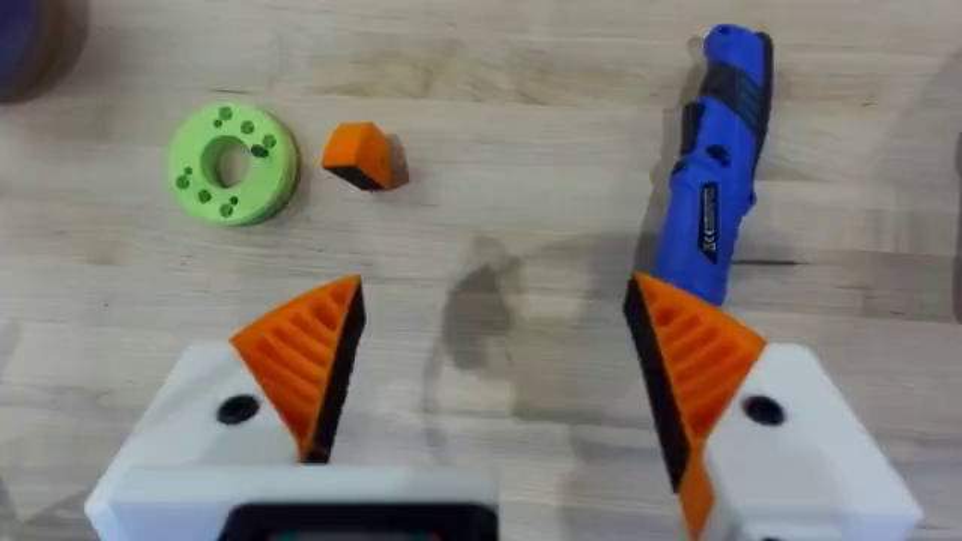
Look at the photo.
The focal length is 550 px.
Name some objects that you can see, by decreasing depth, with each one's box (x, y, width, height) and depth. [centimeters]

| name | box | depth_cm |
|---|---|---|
| green ring | [168, 102, 130, 123] | 38.6 |
| blue cordless screwdriver | [654, 24, 119, 281] | 35.2 |
| orange block | [322, 122, 73, 69] | 32.5 |

